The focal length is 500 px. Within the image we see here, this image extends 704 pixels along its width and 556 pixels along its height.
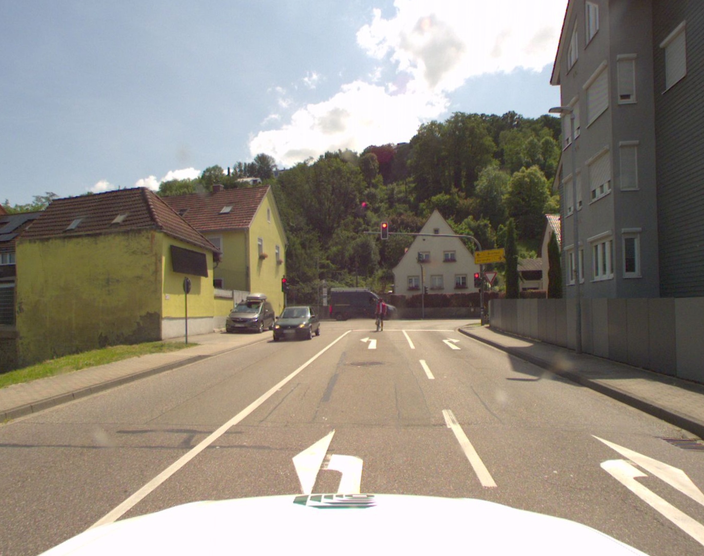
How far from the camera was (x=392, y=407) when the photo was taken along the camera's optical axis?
24.0 ft

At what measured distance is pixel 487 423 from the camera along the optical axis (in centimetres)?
646

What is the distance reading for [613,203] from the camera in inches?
625

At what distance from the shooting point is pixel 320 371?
434 inches

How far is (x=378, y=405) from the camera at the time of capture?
7.45m

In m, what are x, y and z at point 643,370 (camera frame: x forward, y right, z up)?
(10.18, 5.79, -1.84)

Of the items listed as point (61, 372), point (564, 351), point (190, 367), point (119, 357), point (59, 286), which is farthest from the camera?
point (59, 286)

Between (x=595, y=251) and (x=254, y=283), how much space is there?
2013 cm

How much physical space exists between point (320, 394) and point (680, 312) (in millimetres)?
6560

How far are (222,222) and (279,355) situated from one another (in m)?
19.1

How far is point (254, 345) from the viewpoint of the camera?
18966 mm

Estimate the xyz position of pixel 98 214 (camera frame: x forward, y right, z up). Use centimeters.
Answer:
(2239, -1169, 282)

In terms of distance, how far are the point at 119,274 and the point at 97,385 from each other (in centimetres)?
1303

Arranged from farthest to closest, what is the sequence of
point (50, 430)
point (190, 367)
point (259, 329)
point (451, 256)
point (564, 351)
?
point (451, 256) > point (259, 329) > point (564, 351) > point (190, 367) > point (50, 430)

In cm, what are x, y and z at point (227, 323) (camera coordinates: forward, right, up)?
(2692, -693, -251)

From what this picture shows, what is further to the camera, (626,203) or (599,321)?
(626,203)

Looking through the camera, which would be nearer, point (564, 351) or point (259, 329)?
point (564, 351)

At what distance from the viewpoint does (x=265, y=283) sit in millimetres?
33681

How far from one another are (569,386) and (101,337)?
18.8 metres

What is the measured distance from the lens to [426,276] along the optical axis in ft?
183

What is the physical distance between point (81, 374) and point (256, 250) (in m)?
22.4

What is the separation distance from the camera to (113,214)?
2243cm

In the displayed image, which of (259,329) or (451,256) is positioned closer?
(259,329)
